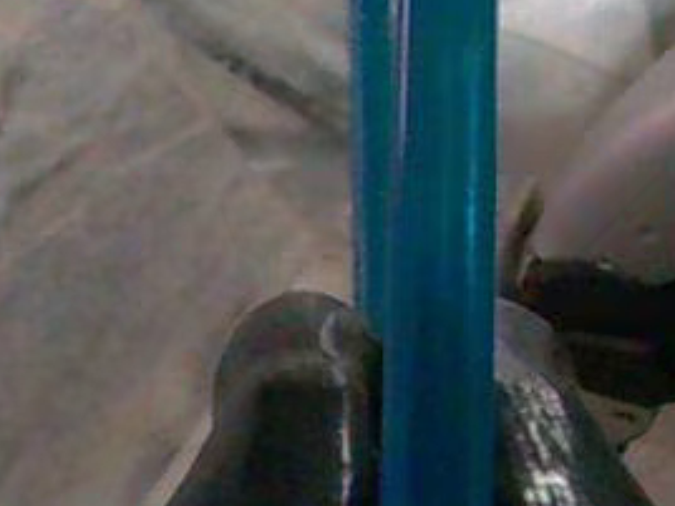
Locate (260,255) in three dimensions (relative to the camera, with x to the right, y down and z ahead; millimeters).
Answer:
(-62, 3, 814)

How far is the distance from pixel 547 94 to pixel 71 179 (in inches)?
16.35

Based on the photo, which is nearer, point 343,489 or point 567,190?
point 343,489

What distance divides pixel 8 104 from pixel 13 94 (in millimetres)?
11

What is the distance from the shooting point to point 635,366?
362 millimetres

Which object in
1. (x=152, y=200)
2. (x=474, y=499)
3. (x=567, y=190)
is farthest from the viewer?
(x=152, y=200)

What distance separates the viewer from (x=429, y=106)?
0.063m

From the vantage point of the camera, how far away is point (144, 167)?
832mm

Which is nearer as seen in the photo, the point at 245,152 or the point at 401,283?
the point at 401,283

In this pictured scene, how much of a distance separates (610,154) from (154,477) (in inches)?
19.72

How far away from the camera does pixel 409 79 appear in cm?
6.4

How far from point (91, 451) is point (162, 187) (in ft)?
0.729

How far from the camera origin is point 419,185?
0.205 ft

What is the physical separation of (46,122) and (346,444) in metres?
0.820

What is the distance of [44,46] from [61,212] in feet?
0.516

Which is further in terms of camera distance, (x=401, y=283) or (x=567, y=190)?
(x=567, y=190)

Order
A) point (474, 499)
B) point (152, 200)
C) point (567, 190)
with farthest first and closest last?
point (152, 200), point (567, 190), point (474, 499)

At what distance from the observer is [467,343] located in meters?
0.061

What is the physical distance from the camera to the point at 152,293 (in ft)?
2.593

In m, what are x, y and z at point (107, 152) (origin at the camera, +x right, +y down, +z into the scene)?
(-0.189, -0.082, 0.834)

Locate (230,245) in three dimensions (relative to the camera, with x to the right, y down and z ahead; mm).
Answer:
(-86, -5, 814)

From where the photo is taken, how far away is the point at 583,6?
947 mm

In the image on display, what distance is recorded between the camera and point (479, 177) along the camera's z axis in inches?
2.47
